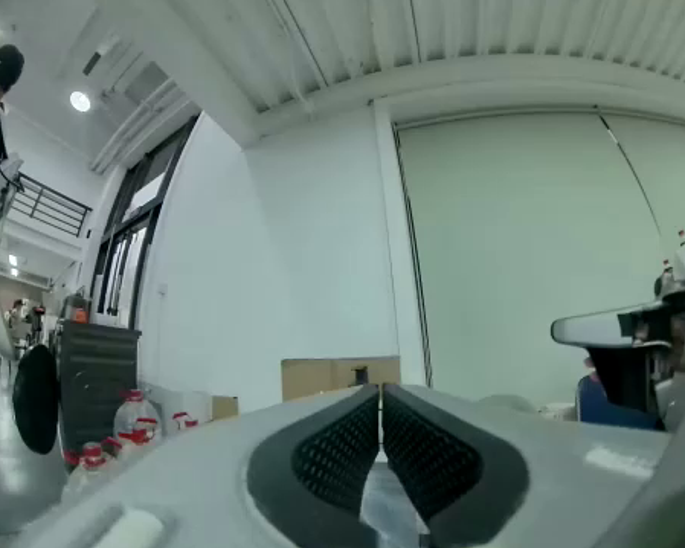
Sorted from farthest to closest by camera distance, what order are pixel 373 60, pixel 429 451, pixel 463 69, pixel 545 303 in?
pixel 373 60, pixel 463 69, pixel 545 303, pixel 429 451

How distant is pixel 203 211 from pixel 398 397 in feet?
7.395

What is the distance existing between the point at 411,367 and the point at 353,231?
75.2cm

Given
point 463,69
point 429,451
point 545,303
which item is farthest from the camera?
point 463,69

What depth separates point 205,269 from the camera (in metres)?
1.653

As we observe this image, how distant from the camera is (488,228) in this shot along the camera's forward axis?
1.129 m

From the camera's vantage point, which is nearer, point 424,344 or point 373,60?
point 424,344

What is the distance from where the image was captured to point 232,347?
1.359 meters

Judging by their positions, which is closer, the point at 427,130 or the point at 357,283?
the point at 357,283

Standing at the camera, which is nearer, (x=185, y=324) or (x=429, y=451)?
(x=429, y=451)

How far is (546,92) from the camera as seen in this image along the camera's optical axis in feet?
3.333

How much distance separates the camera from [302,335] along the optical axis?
118.9 cm

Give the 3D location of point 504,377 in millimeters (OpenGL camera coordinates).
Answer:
(784, -529, -912)

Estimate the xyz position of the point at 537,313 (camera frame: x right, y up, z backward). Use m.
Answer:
(0.992, -0.212, -0.918)

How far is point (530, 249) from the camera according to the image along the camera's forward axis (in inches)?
39.66

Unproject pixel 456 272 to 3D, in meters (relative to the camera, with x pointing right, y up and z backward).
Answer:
(0.616, 0.008, -1.145)

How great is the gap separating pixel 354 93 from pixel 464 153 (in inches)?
36.47

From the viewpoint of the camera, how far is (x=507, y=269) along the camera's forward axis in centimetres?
103.8

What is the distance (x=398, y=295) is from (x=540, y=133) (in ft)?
5.216

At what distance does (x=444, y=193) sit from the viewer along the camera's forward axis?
4.226 ft

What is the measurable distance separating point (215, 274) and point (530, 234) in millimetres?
2039

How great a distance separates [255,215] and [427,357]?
142.4cm

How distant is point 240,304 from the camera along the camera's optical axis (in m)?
1.417
